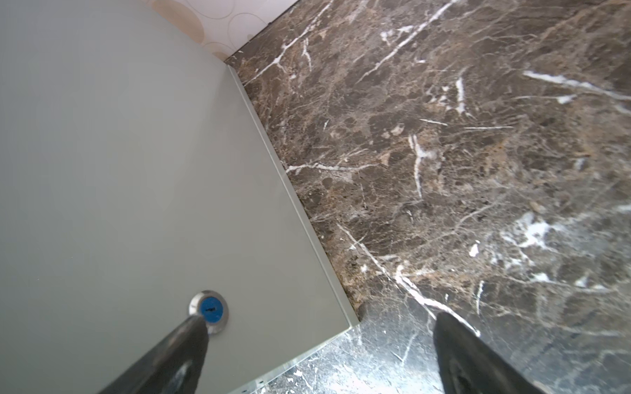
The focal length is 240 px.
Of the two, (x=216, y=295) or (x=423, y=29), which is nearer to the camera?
(x=216, y=295)

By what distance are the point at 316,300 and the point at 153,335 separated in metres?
0.148

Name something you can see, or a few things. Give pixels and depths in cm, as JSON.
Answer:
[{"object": "round blue lock", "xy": [208, 310], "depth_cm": 15.3}]

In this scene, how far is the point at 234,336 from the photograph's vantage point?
0.159 metres

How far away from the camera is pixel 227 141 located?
0.313 m

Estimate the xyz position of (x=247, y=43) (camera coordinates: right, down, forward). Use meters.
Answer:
(-0.150, -0.319, 0.521)

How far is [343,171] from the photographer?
0.317 meters

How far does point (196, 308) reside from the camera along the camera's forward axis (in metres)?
0.149

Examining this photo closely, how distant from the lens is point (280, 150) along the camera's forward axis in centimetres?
39.7

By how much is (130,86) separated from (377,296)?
12.88 inches

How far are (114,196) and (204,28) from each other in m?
0.529

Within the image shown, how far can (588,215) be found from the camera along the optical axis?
0.181 metres

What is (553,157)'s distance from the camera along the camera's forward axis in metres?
0.199

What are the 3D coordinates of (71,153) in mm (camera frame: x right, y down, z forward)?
(-157, -27, 154)

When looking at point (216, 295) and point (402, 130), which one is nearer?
point (216, 295)

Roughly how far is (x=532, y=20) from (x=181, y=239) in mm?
368

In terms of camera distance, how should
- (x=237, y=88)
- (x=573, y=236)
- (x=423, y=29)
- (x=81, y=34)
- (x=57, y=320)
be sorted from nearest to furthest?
(x=57, y=320) < (x=573, y=236) < (x=81, y=34) < (x=423, y=29) < (x=237, y=88)

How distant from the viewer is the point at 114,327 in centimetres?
11.9
